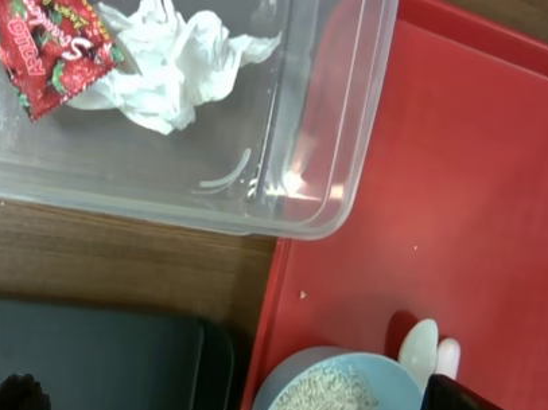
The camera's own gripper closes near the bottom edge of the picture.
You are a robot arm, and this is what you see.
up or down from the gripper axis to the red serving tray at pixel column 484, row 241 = down
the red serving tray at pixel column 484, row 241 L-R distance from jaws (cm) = right: 18.7
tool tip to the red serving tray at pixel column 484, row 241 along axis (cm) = 22.3
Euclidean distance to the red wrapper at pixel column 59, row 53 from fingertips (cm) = 19.0
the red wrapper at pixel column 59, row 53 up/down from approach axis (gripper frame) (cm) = up: 6.3
